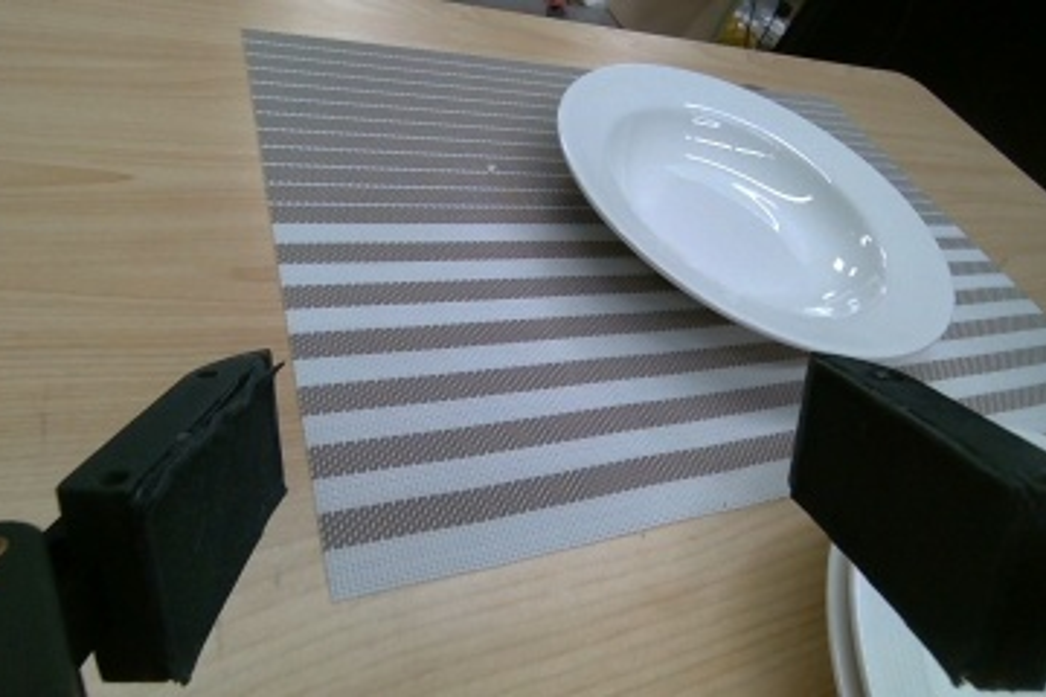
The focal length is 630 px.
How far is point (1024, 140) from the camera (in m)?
1.044
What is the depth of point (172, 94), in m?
0.286
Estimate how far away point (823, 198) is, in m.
0.352
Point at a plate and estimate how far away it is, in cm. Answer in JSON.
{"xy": [751, 207], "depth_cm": 35.5}
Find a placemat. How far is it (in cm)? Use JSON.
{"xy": [547, 413], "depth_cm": 23.5}
